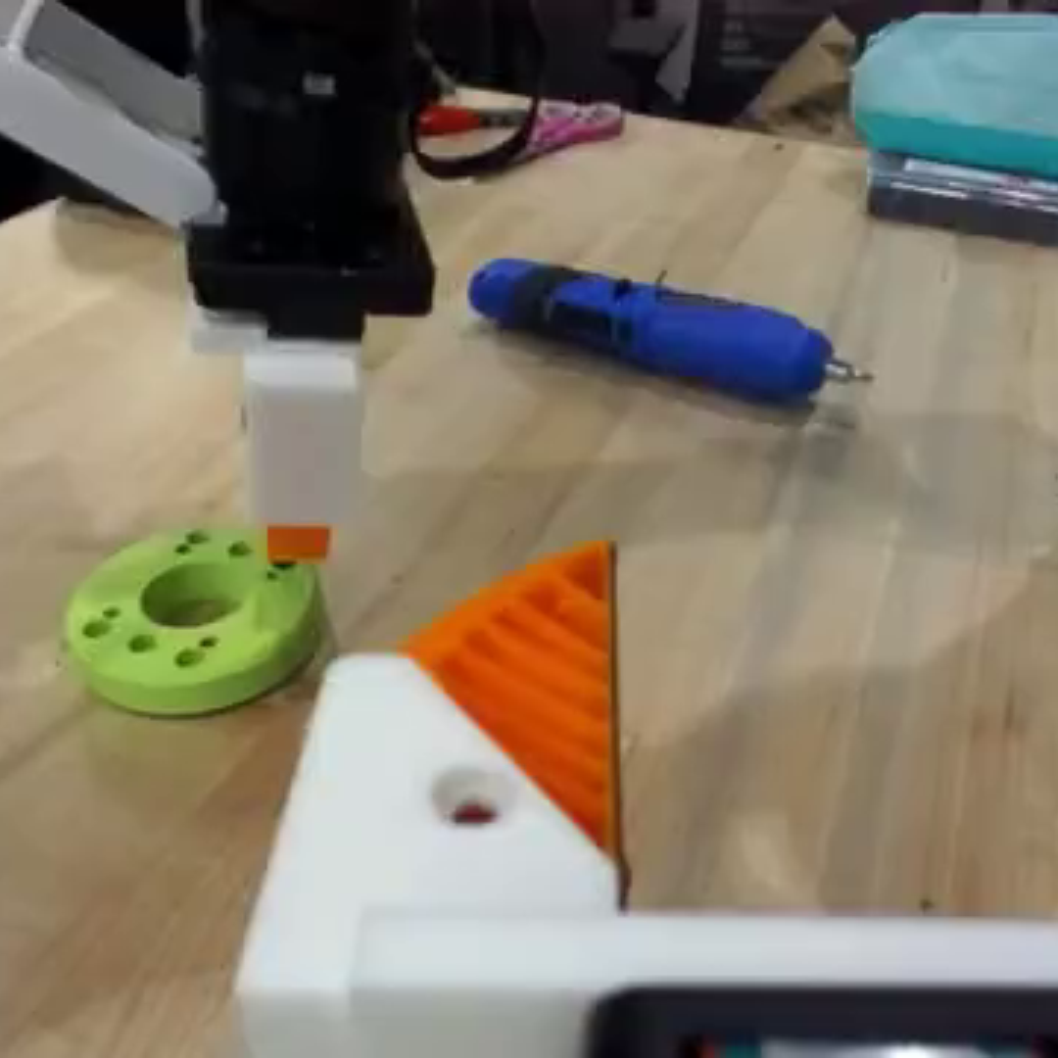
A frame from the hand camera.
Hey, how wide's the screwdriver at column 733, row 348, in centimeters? Approx. 4.3 centimeters
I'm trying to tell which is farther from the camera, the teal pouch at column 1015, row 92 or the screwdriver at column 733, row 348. The teal pouch
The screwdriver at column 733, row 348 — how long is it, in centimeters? Approx. 22.8 centimeters
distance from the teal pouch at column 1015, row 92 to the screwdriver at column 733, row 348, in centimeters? Approx. 36.1 centimeters
